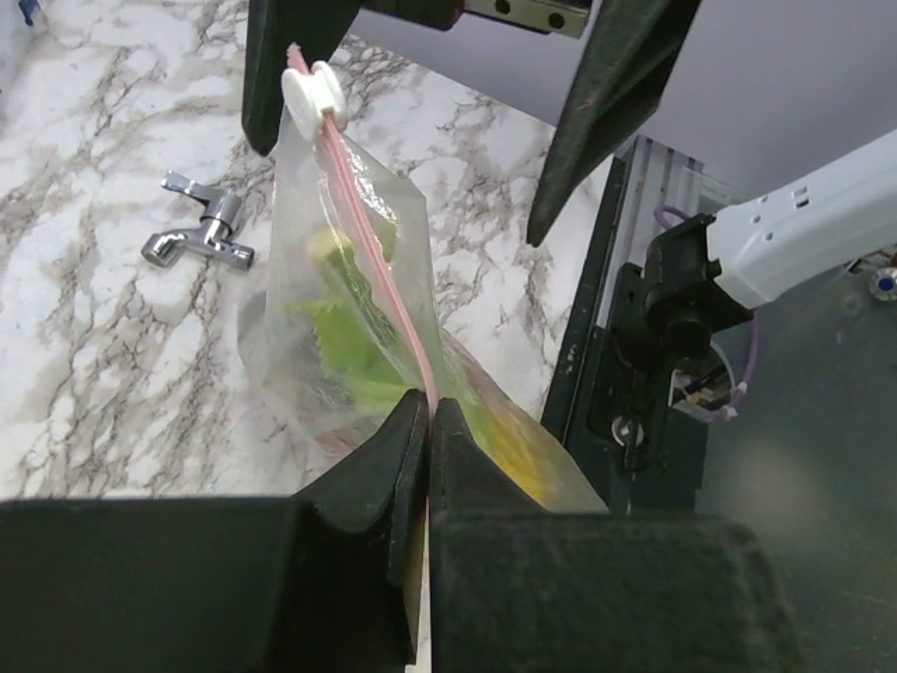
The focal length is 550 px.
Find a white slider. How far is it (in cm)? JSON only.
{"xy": [311, 87], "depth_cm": 13.4}
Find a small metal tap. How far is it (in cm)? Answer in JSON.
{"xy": [196, 239], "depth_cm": 45.4}
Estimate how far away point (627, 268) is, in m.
0.575
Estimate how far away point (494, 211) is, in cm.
57.5
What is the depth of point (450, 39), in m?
0.648
